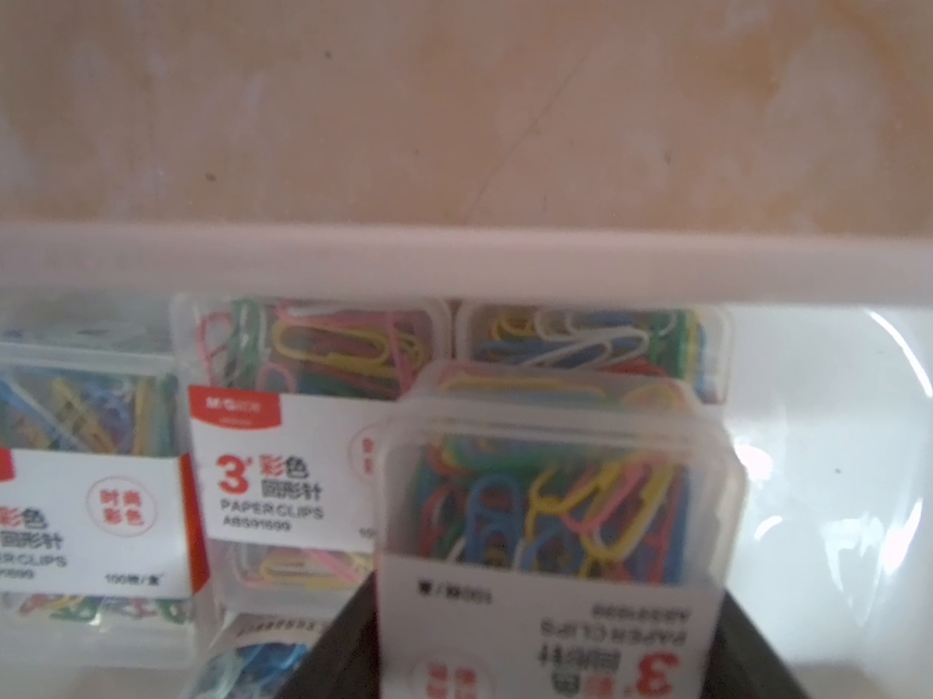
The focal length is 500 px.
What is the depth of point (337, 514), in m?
0.099
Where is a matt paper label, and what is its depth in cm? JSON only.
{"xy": [520, 659], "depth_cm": 7.4}
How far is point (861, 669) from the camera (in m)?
0.139
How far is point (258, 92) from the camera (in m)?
0.105
